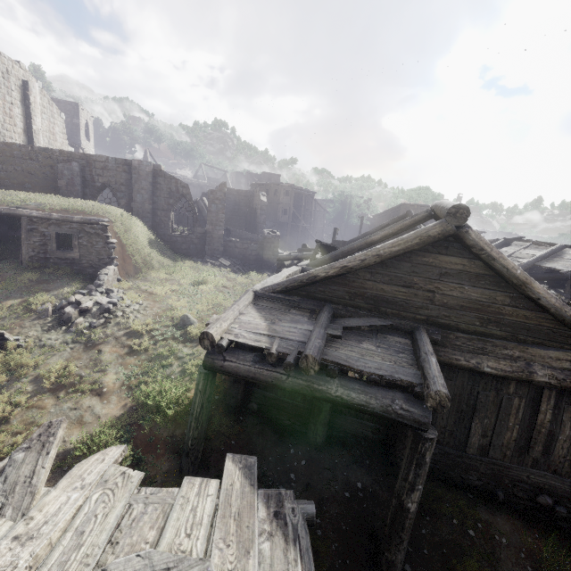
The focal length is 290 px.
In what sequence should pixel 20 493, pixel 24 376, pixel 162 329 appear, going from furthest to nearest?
pixel 162 329
pixel 24 376
pixel 20 493

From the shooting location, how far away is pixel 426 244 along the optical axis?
20.6 feet

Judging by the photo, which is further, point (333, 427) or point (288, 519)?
point (333, 427)

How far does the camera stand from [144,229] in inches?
736

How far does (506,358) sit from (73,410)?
434 inches

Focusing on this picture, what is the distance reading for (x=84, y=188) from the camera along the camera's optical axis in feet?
67.2

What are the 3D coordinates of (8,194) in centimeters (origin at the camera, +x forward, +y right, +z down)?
(1443, -1400, -462)

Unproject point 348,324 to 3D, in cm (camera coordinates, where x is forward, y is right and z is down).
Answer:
(682, 150, 93)

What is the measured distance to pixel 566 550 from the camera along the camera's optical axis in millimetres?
5762

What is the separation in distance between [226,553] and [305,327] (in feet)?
13.7

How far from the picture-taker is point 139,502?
3.46 metres

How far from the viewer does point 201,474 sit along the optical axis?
681cm

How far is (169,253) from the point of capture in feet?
66.4

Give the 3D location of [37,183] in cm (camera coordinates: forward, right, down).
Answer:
(1972, -1716, -706)

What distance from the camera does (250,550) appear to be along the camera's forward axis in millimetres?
2973

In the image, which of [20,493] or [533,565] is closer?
[20,493]

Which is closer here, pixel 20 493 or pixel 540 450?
pixel 20 493

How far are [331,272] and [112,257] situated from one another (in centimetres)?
1190

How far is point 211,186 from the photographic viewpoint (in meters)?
50.5

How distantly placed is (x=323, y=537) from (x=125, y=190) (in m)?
23.1

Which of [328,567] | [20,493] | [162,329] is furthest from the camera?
[162,329]

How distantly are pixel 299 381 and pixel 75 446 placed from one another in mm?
5778

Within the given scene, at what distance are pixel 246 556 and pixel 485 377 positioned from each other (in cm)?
632
